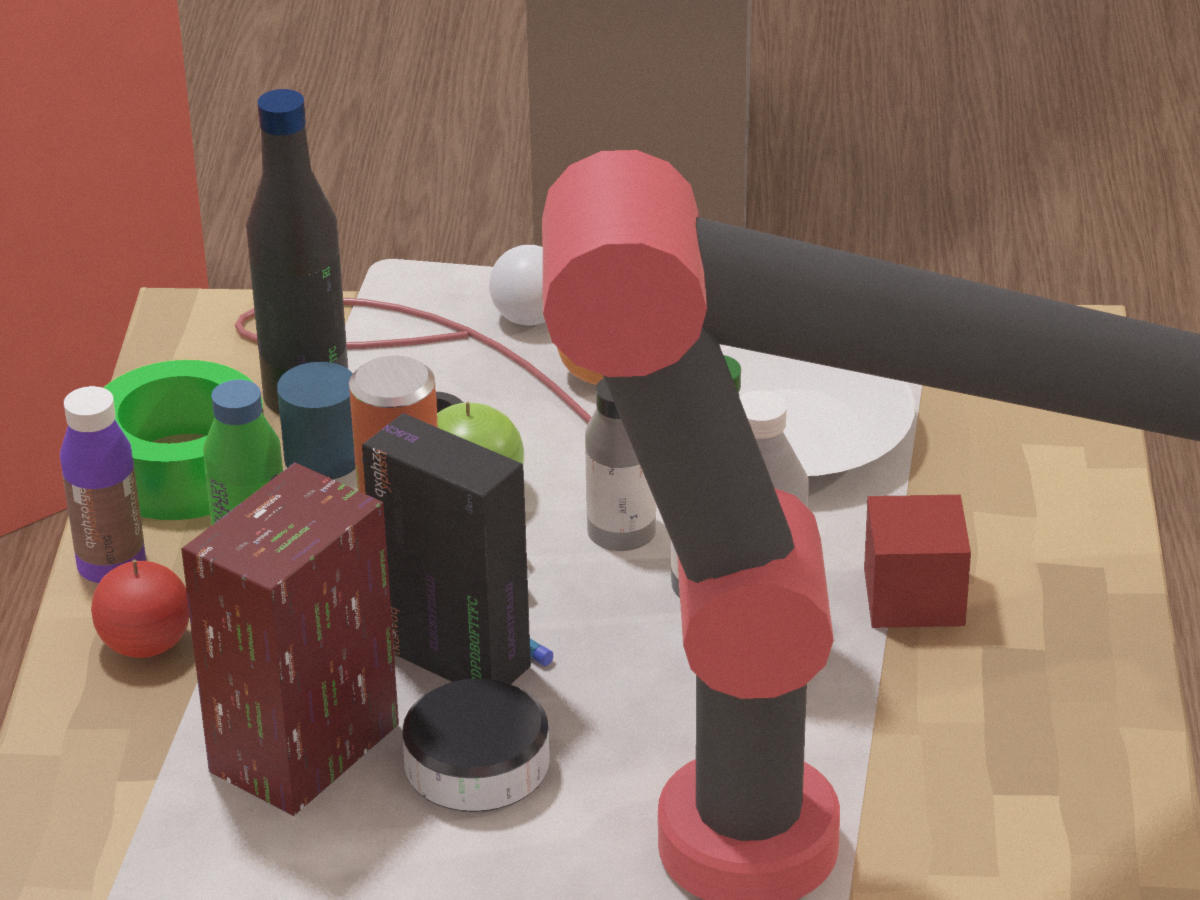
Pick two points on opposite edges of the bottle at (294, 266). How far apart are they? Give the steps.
Real span ≈ 19.1 cm
Opposite edges: (278, 89), (304, 363)
Span in the image = √((304 − 278)² + (363 − 89)²) = 275 px
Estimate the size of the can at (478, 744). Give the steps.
Real span ≈ 8.4 cm
Opposite edges: (403, 750), (548, 740)
Span in the image = √((548 − 403)² + (750 − 740)²) = 145 px
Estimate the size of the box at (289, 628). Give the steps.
Real span ≈ 19.5 cm
Opposite edges: (278, 475), (302, 808)
Span in the image = √((302 − 278)² + (808 − 475)²) = 334 px
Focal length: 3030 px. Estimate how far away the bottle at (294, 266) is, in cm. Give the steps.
Distance from the camera = focal length × real span ÷ span in the image = 3030 × 19.1 ÷ 275 = 210.4 cm
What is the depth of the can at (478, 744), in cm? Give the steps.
Distance from the camera = focal length × real span ÷ span in the image = 3030 × 8.4 ÷ 145 = 175.5 cm
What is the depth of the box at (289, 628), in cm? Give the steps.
Distance from the camera = focal length × real span ÷ span in the image = 3030 × 19.5 ÷ 334 = 176.9 cm
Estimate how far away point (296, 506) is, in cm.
170.9
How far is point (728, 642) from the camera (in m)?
1.577
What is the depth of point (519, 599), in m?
1.813
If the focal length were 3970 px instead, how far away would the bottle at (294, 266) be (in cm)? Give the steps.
Distance from the camera = focal length × real span ÷ span in the image = 3970 × 19.1 ÷ 275 = 275.7 cm
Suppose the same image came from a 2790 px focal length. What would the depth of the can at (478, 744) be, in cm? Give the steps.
Distance from the camera = focal length × real span ÷ span in the image = 2790 × 8.4 ÷ 145 = 161.6 cm
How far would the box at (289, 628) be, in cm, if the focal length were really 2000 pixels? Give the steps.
Distance from the camera = focal length × real span ÷ span in the image = 2000 × 19.5 ÷ 334 = 116.8 cm
